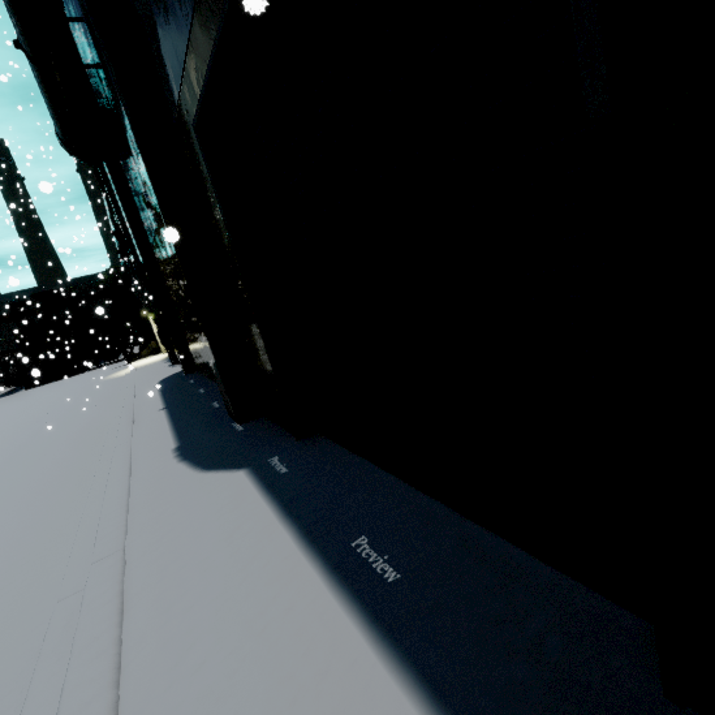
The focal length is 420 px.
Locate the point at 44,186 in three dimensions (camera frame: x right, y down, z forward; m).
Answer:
(-4.40, -2.38, 5.85)

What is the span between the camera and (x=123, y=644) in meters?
3.09

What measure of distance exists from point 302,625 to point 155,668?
1048 mm

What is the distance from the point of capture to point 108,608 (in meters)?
3.47

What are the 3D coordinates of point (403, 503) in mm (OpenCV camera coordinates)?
(426, 1388, 3911)

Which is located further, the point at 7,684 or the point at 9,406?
the point at 9,406

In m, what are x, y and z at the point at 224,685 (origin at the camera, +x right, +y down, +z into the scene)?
(-0.82, 2.03, 2.51)

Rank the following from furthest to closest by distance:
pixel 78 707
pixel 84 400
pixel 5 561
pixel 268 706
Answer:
pixel 84 400
pixel 5 561
pixel 78 707
pixel 268 706

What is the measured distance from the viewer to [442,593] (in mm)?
2754

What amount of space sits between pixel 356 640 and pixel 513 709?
971 millimetres

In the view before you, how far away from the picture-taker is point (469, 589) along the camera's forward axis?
2744mm

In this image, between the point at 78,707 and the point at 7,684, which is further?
the point at 7,684

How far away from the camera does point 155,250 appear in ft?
49.7

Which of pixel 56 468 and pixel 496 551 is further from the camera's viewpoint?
pixel 56 468

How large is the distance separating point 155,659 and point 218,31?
16.5 ft

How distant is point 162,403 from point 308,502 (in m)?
9.35

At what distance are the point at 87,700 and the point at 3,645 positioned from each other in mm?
2104

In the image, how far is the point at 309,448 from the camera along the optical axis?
227 inches

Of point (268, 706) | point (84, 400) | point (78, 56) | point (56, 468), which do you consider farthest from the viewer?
point (84, 400)

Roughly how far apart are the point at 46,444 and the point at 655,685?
1484 centimetres

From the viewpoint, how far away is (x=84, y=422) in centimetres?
1402

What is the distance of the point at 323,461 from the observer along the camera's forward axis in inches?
207

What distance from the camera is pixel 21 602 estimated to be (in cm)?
447
